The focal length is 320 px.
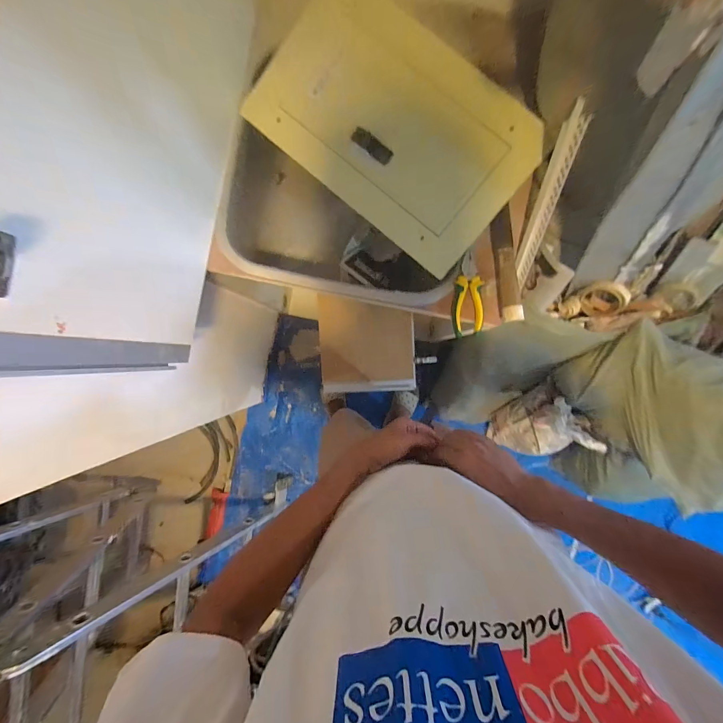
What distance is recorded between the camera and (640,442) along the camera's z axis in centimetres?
79.0

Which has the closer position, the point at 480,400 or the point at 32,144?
the point at 32,144

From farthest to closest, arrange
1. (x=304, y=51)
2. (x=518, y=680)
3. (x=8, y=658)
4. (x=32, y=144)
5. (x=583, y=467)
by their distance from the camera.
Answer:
(x=583, y=467)
(x=8, y=658)
(x=304, y=51)
(x=32, y=144)
(x=518, y=680)

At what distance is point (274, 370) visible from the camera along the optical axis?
4.955 feet

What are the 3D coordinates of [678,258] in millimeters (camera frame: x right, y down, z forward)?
(744, -241, 744)

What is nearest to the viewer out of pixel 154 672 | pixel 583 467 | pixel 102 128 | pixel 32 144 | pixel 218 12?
pixel 154 672

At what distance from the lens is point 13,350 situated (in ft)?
1.112

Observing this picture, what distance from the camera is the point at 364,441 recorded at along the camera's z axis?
462 mm

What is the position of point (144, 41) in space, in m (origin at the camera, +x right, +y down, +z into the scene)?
(-0.283, -0.417, 0.414)

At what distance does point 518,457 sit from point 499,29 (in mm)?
1508

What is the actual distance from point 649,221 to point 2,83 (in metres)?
0.787

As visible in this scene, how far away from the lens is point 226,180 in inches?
23.78

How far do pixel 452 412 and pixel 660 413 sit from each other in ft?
2.079

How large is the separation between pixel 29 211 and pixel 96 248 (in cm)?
7.3

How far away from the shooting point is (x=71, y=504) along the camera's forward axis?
169.5 cm

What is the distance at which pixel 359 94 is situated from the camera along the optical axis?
566 mm

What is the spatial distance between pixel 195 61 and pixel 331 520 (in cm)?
71.2

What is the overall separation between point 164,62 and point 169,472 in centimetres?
161.1

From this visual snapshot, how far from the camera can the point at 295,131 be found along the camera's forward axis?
59.2cm

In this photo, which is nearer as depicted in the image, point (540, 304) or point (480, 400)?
point (540, 304)

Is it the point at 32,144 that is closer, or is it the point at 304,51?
the point at 32,144

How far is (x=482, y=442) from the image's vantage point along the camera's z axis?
429 millimetres

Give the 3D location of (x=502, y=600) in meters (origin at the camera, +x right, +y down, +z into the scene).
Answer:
(0.111, 0.188, 0.250)
